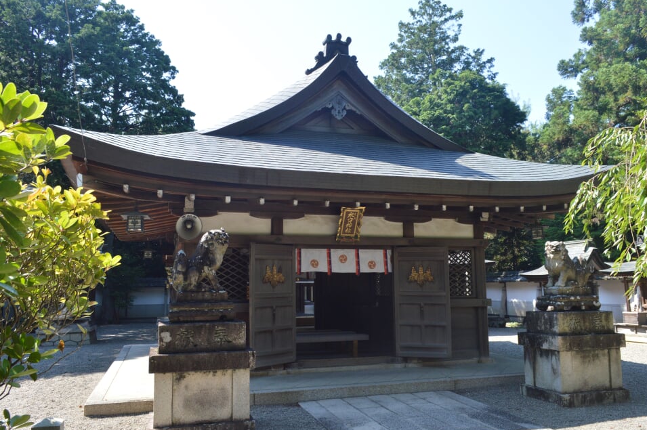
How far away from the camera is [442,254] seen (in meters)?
9.35

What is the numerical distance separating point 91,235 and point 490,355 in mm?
9996

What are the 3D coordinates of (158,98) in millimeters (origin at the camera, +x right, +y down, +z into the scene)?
(-9267, -6534, 26093)

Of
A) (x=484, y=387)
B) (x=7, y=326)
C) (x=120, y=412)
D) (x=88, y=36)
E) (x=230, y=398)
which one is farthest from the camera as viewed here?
(x=88, y=36)

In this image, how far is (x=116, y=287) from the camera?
24987mm

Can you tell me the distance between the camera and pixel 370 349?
1150cm

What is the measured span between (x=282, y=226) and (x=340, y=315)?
582 cm

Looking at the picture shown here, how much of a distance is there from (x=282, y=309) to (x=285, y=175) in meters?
2.58

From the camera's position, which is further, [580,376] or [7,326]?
[580,376]

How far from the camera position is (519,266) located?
28.3m

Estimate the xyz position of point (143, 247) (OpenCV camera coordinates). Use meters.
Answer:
(-10.49, 1.90, 27.14)

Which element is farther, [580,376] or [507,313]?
[507,313]

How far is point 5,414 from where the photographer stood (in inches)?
84.0

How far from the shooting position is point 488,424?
5.99m

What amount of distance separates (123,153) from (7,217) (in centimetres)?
530

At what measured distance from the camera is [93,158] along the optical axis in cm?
640

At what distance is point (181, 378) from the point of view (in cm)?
539

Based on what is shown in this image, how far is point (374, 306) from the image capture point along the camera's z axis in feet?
38.9

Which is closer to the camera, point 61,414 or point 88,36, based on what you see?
point 61,414

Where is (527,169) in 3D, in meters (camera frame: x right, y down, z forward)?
(4.63, -1.03, 10.47)

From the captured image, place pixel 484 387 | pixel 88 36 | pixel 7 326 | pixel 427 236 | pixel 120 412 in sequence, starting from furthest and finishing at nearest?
pixel 88 36 > pixel 427 236 > pixel 484 387 > pixel 120 412 > pixel 7 326

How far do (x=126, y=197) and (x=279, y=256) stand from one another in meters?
2.82

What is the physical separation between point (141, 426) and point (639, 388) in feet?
27.3
